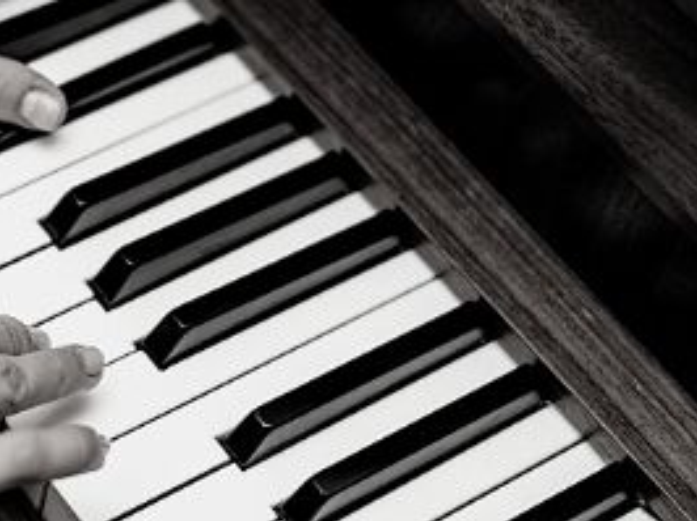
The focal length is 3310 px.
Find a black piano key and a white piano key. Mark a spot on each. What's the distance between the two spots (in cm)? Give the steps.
Black piano key: at (276, 286), depth ~ 102.1 cm
White piano key: at (229, 357), depth ~ 101.1 cm
Difference across the image ~ 2.6 cm
Depth difference = 102.1 - 101.1 = 1.0 cm
Total distance = sqrt(difference across the image**2 + depth difference**2) = sqrt(2.6**2 + 1.0**2) = 2.8 cm
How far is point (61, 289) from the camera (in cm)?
101.6
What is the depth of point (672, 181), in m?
0.95
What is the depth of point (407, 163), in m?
1.03
